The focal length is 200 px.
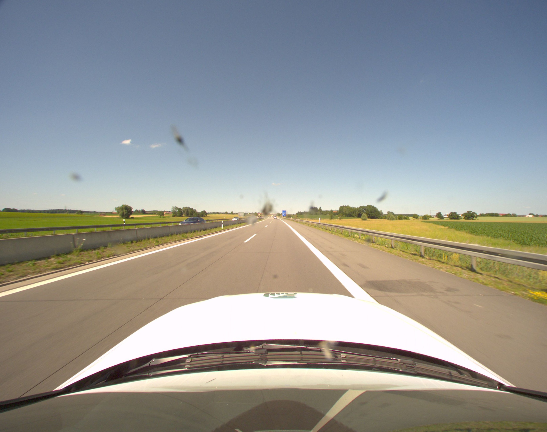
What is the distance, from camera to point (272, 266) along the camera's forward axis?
6.15 m

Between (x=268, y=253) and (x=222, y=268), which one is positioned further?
(x=268, y=253)

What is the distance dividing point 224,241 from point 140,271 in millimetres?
6849

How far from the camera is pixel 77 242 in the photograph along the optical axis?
826 cm

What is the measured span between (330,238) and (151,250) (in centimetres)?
1026

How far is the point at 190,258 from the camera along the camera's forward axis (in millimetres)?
7553

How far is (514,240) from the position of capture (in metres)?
30.1

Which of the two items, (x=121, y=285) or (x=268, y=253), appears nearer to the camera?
(x=121, y=285)

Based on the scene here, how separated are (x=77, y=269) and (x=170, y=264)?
267 centimetres

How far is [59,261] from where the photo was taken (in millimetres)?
6638

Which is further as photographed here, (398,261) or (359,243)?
(359,243)

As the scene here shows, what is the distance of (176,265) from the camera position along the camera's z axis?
6543 millimetres

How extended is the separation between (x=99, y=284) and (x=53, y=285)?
3.67 feet

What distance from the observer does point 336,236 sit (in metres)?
15.0

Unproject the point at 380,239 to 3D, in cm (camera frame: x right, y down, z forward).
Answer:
(584, 135, 1158)

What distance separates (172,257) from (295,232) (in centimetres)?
1241

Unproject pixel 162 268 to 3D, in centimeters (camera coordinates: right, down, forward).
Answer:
(-348, 160, 619)

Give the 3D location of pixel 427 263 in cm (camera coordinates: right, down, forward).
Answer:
(466, 150, 638)

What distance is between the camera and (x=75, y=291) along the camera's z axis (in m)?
4.35

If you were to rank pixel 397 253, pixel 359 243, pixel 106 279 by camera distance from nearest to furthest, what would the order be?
pixel 106 279, pixel 397 253, pixel 359 243

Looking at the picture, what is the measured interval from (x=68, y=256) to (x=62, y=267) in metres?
0.99

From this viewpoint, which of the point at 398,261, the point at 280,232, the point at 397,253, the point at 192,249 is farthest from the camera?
the point at 280,232

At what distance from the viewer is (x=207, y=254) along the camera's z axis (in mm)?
8268
